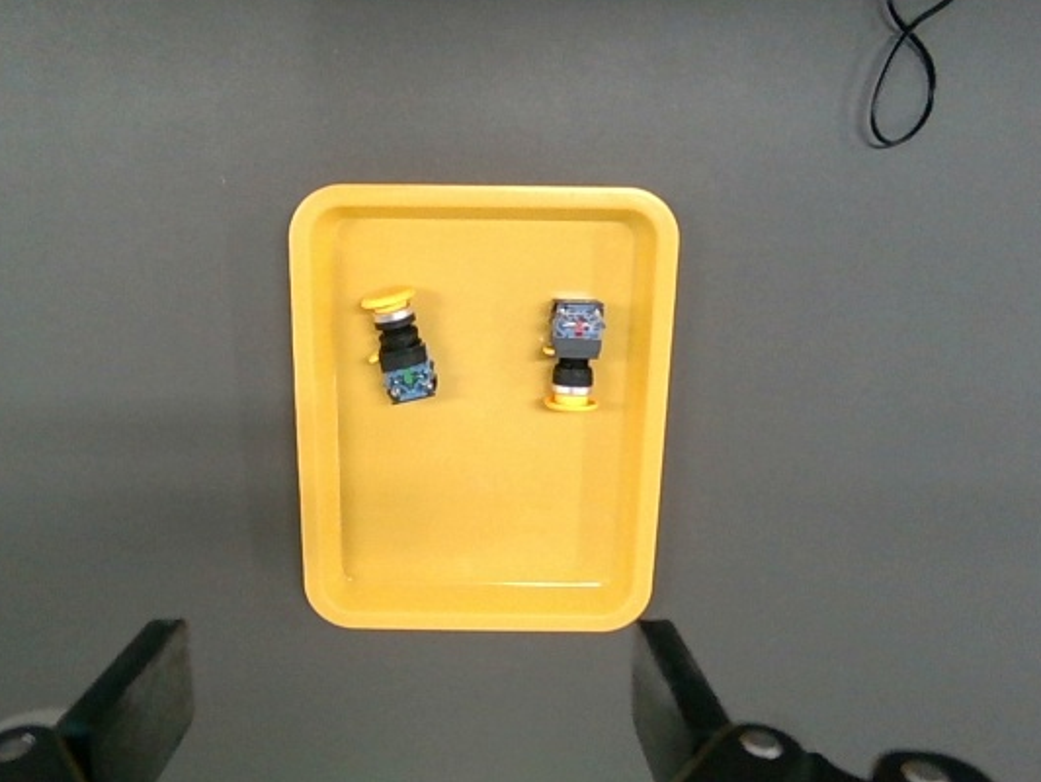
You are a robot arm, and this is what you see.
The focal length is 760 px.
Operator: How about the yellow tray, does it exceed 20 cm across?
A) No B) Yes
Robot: B)
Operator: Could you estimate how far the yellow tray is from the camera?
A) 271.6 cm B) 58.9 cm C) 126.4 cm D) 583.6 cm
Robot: B)
